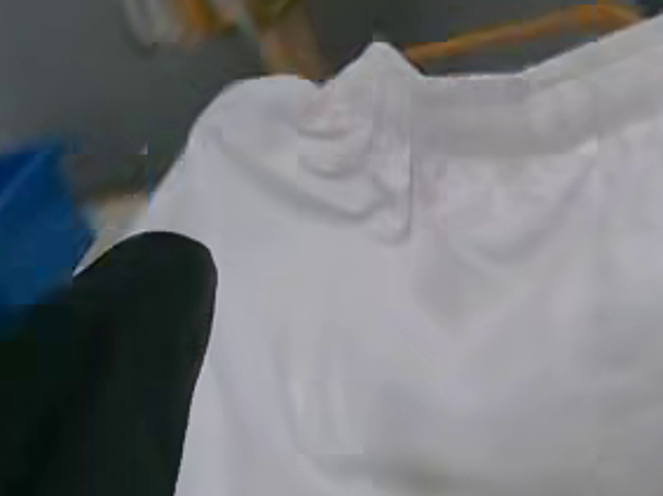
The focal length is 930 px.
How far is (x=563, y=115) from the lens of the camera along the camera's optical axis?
0.228 m

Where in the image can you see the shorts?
(493, 333)

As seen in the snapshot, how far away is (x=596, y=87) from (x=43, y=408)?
18.6 centimetres

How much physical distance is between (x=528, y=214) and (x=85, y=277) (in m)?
0.157

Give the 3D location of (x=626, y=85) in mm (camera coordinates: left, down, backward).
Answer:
(-74, -41, -225)

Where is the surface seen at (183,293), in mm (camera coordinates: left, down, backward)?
(15, 4, -97)

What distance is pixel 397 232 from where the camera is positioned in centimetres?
26.6

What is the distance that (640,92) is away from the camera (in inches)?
8.82

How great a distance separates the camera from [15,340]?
0.266 feet

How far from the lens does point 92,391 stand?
0.074m

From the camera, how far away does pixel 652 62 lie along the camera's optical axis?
0.224 meters

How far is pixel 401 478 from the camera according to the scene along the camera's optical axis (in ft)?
0.764

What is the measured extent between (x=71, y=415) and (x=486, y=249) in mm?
190

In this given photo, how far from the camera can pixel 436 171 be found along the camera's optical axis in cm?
25.4
